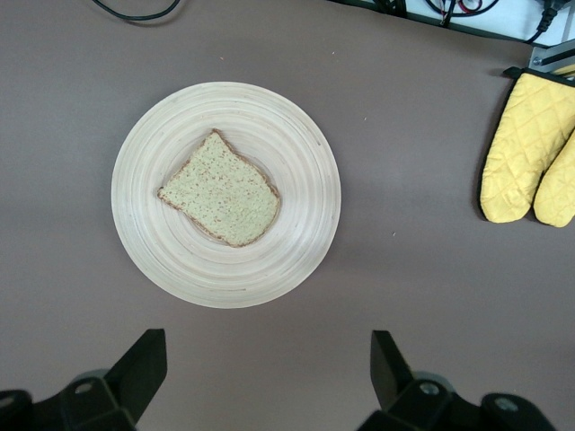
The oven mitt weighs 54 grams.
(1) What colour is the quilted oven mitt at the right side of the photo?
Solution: The oven mitt is yellow with a dark edge.
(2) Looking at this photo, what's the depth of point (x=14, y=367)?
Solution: Approximately 49.4 cm.
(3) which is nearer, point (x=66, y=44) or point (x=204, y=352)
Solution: Point (x=66, y=44).
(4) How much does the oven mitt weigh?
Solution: The oven mitt weighs 54 grams.
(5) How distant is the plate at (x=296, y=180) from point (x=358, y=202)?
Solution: Approximately 10.4 cm.
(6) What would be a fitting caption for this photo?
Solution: Robot gripper above a simple tabletop meal
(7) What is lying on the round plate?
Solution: A slice of bread is lying on the plate.
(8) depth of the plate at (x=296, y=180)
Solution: Approximately 49.8 cm.
